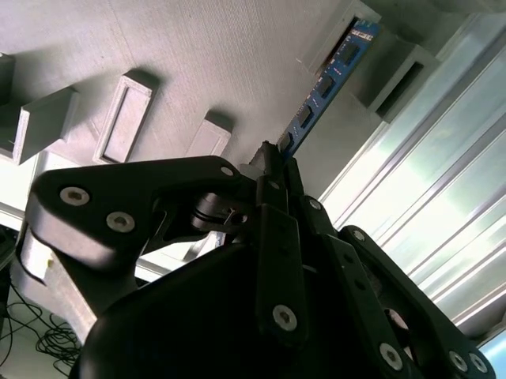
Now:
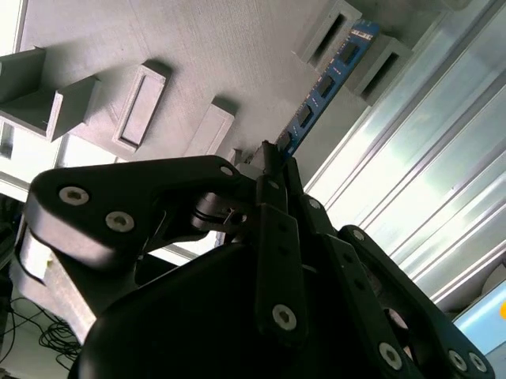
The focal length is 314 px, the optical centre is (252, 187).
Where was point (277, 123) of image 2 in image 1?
hidden
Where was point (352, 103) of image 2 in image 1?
[365, 118]
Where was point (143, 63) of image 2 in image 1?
[126, 73]
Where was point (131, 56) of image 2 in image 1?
[113, 65]
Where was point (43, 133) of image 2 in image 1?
[10, 155]
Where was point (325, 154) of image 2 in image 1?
[333, 173]
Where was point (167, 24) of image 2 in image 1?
[153, 28]
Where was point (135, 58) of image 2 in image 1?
[117, 67]
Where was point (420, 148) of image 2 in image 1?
[442, 165]
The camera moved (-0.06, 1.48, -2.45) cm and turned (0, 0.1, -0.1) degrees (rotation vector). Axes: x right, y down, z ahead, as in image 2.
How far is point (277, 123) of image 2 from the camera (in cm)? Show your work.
Match in image 1: hidden, so can't triangulate
Depth ≈ 21.2 cm
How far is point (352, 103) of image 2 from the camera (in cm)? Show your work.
Match in image 1: (365, 118)
Lens distortion: small
With the camera's turn undone = (365, 118) rotated by (0, -0.1, 0.1) degrees = (365, 118)
Disparity in y = 118 − 103 = 15 px
Pixels from centre = 118 − 187 = -69 px
Depth = (focal length × move down − pixels from centre × move ahead) ÷ disparity = (314 × 1.48 − (-69) × (-2.45)) ÷ 15 = (464.72 − 169.05) ÷ 15 = 295.67 ÷ 15 = 19.7 cm
